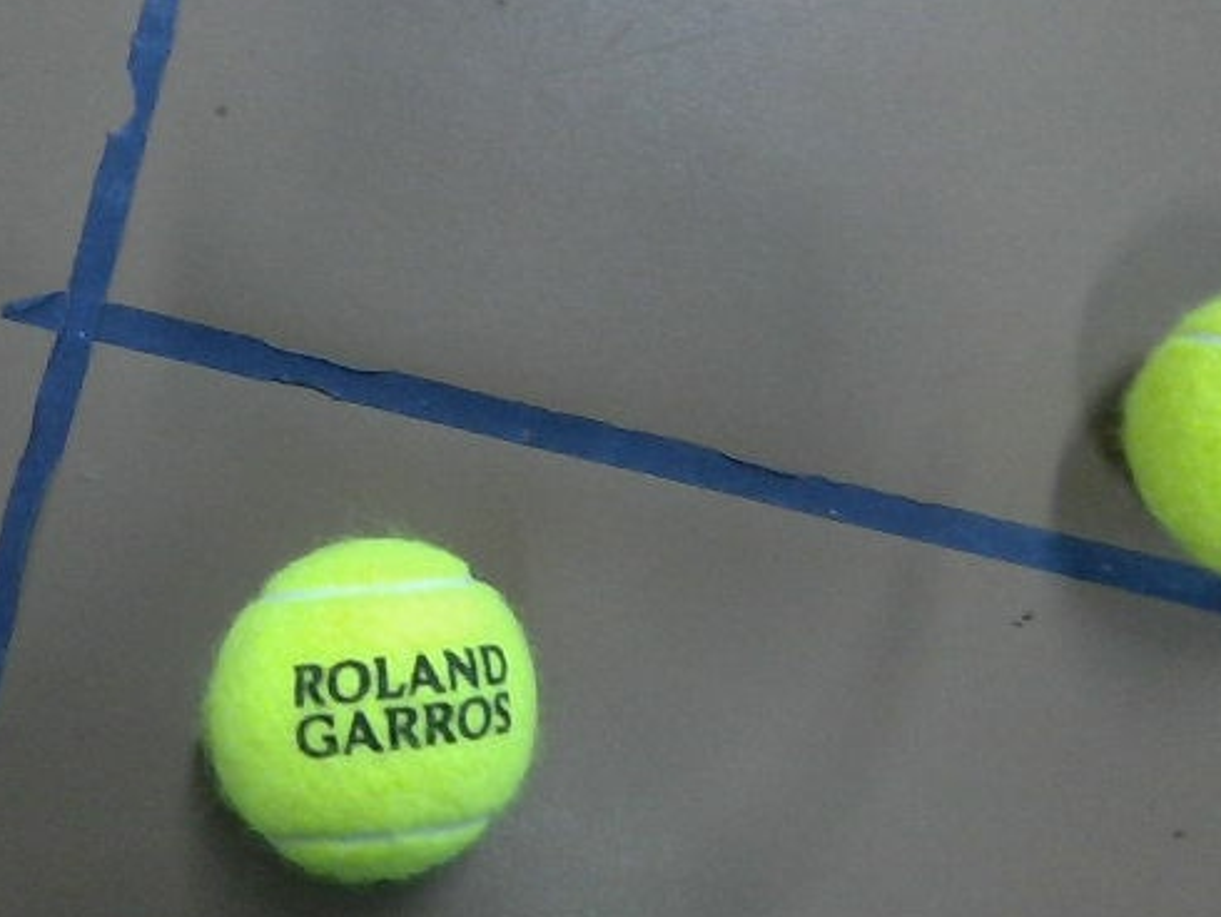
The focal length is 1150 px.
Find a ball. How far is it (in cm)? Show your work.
Position in the image: (372, 686)
Opposite edges: (264, 835), (483, 582)
Apparent size = √((483 − 264)² + (835 − 582)²) = 335 px
Real size ≈ 6.5 cm
Distance = focal length × real size ÷ apparent size = 1150 × 6.5 ÷ 335 = 22.3 cm
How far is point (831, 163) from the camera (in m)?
0.290
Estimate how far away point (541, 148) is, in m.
0.288
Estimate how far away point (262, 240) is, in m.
0.285
